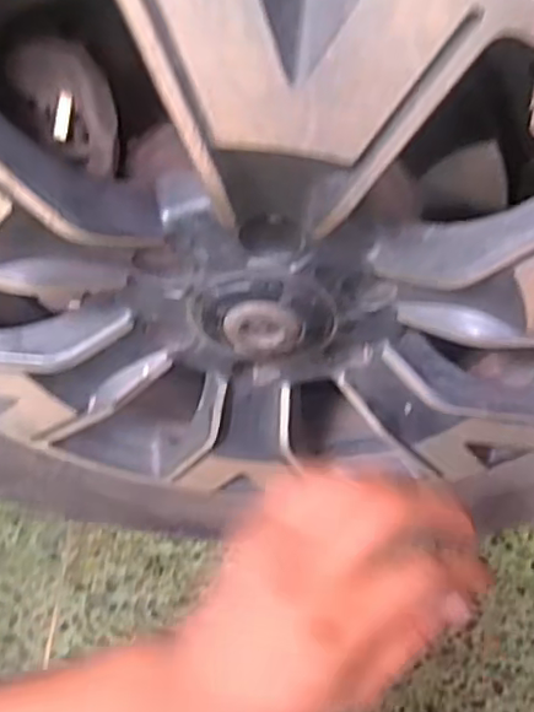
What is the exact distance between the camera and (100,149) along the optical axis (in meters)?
0.405

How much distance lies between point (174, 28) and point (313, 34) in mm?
50

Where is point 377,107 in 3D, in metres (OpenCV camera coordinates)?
(0.044, -0.097, 0.295)

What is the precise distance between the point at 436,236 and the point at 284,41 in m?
0.145

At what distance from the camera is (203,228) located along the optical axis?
401mm

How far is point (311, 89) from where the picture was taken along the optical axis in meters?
0.289

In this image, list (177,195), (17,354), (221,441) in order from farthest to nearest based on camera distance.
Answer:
1. (221,441)
2. (17,354)
3. (177,195)

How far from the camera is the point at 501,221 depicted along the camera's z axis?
0.361 metres

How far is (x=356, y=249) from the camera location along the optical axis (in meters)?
0.413

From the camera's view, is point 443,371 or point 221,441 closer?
point 443,371

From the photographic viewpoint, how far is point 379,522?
30.1 centimetres

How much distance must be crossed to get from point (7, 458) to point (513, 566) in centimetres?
59.6

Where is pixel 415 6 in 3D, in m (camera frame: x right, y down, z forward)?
(0.053, -0.121, 0.263)

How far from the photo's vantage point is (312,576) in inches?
11.82

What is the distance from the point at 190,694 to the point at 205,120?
0.241 m

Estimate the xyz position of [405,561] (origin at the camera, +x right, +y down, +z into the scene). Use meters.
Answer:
(0.058, 0.086, 0.293)

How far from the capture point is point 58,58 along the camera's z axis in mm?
389

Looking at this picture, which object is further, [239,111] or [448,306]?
[448,306]

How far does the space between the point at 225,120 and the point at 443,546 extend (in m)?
0.196

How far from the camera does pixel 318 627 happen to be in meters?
0.293

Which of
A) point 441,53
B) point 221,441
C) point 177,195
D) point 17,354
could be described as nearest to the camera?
point 441,53

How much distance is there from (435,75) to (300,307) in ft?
0.582
